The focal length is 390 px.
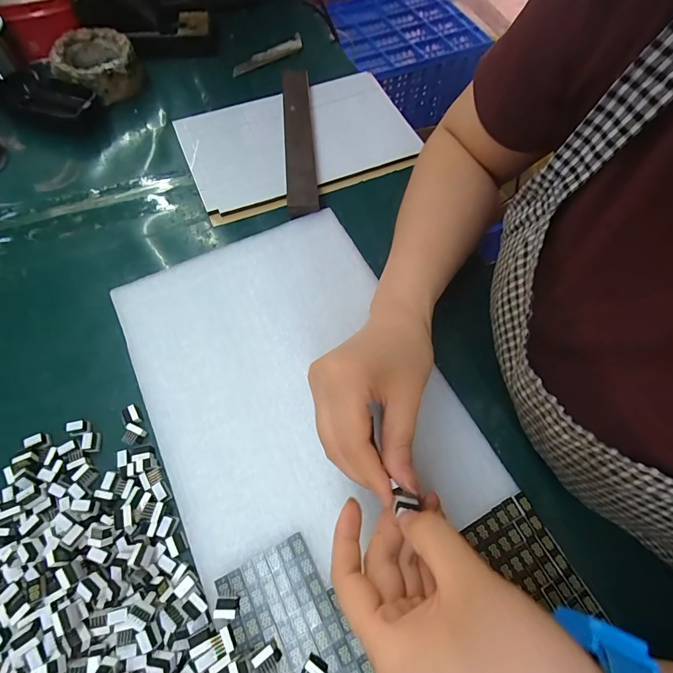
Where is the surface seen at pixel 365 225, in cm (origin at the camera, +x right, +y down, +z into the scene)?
(3.0, -11.7, 40.6)

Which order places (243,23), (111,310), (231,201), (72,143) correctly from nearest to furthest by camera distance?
(111,310) < (231,201) < (72,143) < (243,23)

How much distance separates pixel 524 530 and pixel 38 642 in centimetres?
29.2

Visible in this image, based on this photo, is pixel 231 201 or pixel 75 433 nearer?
pixel 75 433

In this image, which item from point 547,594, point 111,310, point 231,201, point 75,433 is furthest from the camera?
point 231,201

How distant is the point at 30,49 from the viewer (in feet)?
1.46

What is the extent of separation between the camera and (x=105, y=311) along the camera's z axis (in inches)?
13.17

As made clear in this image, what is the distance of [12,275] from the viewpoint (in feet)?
1.11

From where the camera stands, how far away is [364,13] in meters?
1.14

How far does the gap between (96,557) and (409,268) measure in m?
0.28

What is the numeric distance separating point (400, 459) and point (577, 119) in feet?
0.74

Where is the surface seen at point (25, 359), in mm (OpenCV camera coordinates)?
(-248, 19, 310)

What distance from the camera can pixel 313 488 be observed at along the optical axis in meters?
0.26

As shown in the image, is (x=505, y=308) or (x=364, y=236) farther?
(x=364, y=236)

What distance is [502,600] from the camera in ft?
0.54

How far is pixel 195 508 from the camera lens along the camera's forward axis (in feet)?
0.84

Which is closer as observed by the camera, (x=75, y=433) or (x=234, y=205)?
(x=75, y=433)

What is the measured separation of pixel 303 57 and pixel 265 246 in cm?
33.7

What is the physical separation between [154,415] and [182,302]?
96mm

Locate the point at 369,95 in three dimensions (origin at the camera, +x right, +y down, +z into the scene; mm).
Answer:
(39, -284, 455)

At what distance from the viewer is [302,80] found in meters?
0.44

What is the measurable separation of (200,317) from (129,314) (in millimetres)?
57

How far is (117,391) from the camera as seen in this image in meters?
0.30
